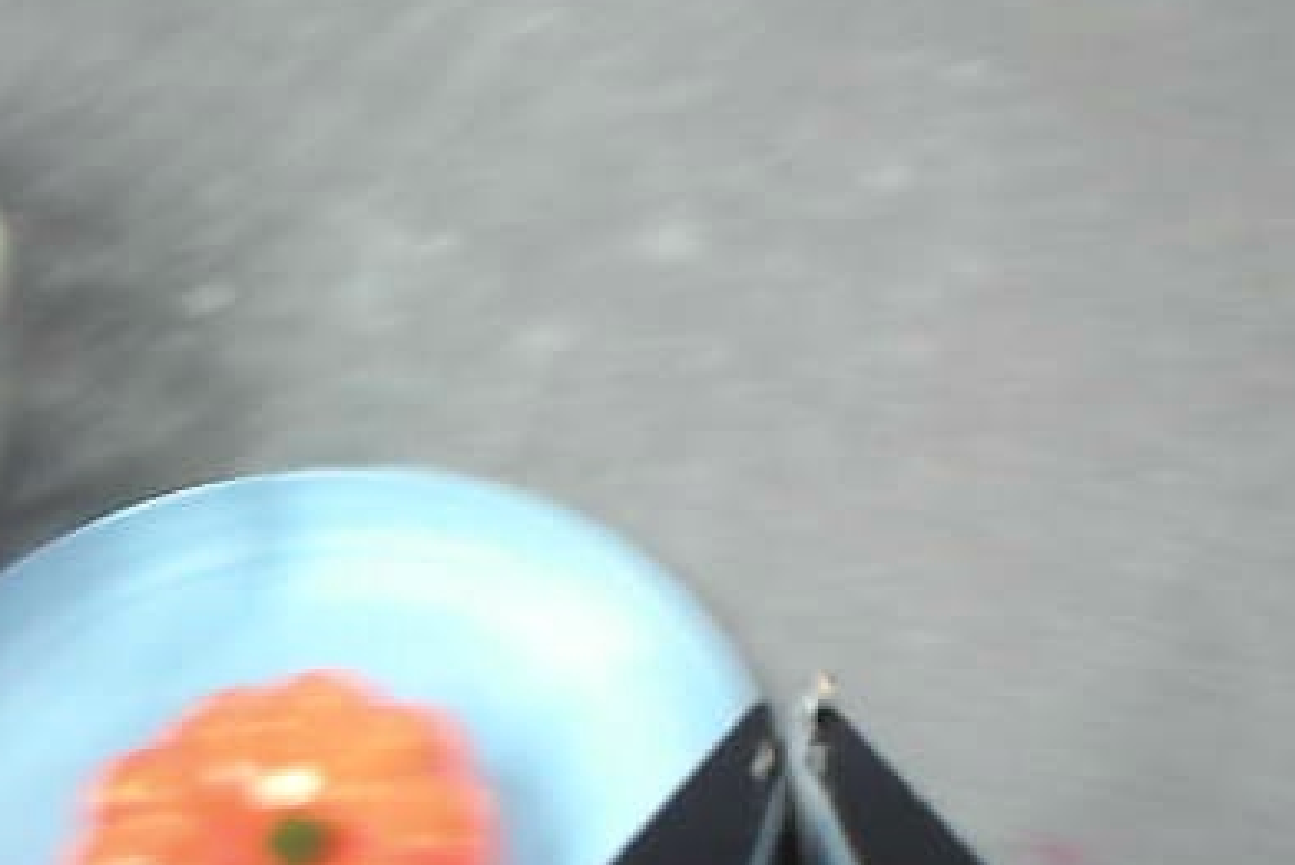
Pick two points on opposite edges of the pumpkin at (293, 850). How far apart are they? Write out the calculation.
Real span ≈ 7.2 cm
Endpoints: (77, 850), (491, 850)
Span in the image = 491 − 77 = 414 px
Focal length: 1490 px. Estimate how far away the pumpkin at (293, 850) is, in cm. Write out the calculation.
Distance from the camera = focal length × real span ÷ span in the image = 1490 × 7.2 ÷ 414 = 25.9 cm
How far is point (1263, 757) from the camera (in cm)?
38.0
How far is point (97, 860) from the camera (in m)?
0.266
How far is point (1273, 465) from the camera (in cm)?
45.3
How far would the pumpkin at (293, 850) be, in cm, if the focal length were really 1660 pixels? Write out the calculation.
Distance from the camera = focal length × real span ÷ span in the image = 1660 × 7.2 ÷ 414 = 28.9 cm
